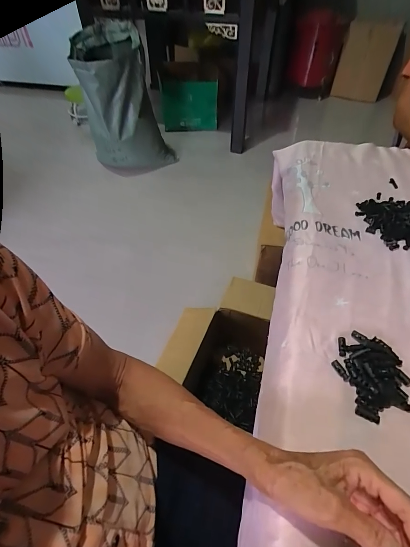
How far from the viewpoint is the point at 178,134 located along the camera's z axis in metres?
1.895

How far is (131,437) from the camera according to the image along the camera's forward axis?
0.385 m

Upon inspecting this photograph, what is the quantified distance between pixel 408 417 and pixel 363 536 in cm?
16.6

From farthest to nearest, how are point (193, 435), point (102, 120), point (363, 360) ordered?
1. point (102, 120)
2. point (363, 360)
3. point (193, 435)

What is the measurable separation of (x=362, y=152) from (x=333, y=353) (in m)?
0.619

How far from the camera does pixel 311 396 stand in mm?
358

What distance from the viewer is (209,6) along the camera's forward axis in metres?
1.154

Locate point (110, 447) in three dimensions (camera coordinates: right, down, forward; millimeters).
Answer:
(-112, 206, 356)

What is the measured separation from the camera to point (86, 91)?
121.7cm

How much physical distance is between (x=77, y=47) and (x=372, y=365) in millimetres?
1499

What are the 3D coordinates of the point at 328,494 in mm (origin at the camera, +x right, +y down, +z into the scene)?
(97, 174, 236)

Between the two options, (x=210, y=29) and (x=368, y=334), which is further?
(x=210, y=29)

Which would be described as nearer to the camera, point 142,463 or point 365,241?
point 142,463

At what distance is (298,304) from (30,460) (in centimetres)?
35.1

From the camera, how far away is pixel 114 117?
1278 mm

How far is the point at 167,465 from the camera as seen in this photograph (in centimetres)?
42.0

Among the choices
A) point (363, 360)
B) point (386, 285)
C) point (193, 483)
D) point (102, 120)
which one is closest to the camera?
point (363, 360)

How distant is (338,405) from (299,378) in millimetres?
50

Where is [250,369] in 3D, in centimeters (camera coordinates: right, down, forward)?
(14.2, 30.0, 93.7)

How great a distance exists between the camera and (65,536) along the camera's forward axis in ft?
0.842

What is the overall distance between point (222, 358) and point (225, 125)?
1.501 m

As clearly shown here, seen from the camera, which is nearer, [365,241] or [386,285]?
[386,285]

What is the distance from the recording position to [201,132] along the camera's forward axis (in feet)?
6.203
